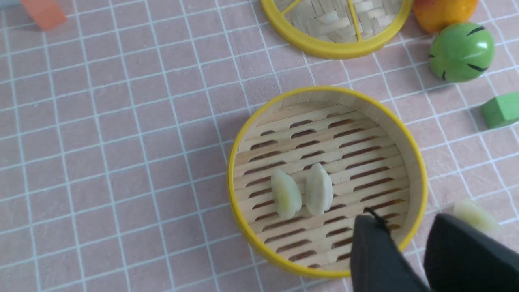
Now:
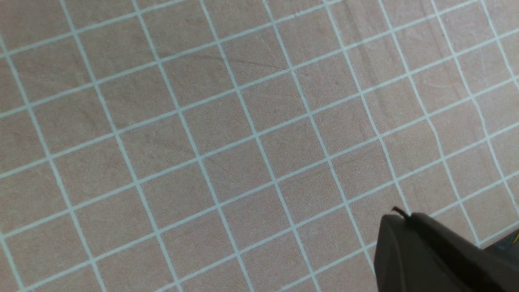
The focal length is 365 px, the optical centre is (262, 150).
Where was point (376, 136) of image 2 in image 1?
out of view
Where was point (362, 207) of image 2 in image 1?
out of view
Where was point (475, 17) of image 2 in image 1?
out of view
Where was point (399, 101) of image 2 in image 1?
out of view
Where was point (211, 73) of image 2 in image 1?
out of view
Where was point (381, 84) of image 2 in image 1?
out of view
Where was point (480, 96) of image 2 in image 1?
out of view
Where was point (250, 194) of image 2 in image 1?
out of view
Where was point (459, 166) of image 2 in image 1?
out of view
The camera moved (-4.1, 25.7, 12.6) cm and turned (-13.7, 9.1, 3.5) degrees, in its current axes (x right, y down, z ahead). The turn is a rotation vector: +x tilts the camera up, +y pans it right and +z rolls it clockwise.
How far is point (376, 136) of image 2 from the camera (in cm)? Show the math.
Same point in image 1: out of view, so can't triangulate
Depth ≈ 32.0 cm
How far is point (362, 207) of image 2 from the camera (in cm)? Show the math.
Same point in image 1: out of view, so can't triangulate
Depth ≈ 31.2 cm
